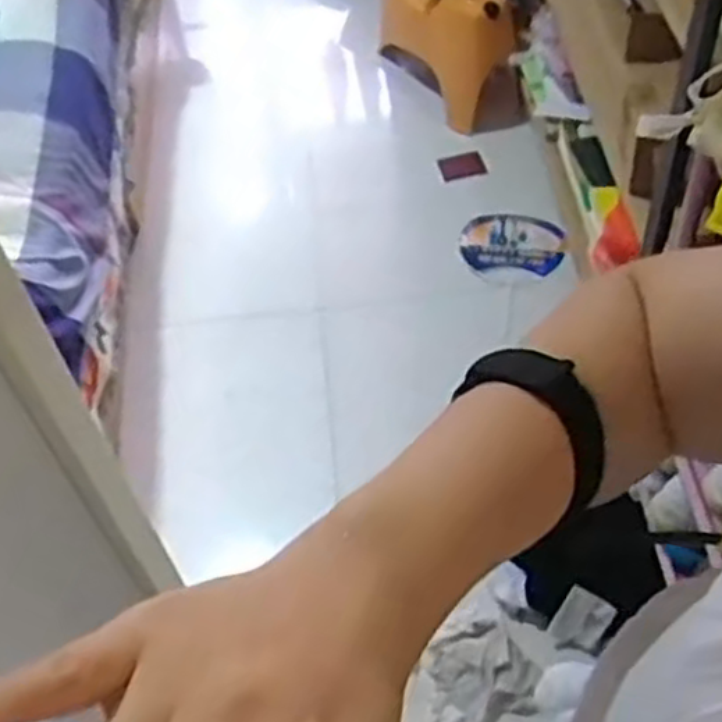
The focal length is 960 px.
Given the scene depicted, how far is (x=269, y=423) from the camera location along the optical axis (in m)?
1.986

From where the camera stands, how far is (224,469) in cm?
197.8

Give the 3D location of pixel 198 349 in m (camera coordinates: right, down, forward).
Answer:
(-0.335, -0.024, 1.989)

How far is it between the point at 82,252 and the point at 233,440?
0.546 meters

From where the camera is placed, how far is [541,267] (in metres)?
2.057

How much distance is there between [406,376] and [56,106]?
2.818 ft

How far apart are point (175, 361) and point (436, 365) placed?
21.14 inches

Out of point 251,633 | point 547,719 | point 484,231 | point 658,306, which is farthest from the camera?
point 484,231

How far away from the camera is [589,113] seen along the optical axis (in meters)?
1.966

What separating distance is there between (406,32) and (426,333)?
2.743ft

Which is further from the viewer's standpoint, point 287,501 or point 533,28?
point 533,28

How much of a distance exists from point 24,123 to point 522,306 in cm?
104.4

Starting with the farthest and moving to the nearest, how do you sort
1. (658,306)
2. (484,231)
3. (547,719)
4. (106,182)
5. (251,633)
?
(484,231) → (106,182) → (547,719) → (658,306) → (251,633)

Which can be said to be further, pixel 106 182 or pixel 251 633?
pixel 106 182

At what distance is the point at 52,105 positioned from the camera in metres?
1.745

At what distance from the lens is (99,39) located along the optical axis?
6.827 ft

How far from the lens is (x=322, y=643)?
267 mm

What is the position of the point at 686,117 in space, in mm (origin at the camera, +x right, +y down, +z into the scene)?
(371, -277, 1072)

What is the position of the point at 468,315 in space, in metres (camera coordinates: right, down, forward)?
(0.224, -0.097, 2.003)

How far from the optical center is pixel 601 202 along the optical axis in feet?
5.739

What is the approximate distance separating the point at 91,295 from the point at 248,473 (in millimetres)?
531

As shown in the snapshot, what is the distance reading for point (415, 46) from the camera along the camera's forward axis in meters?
2.408

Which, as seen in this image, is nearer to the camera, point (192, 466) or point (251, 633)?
point (251, 633)
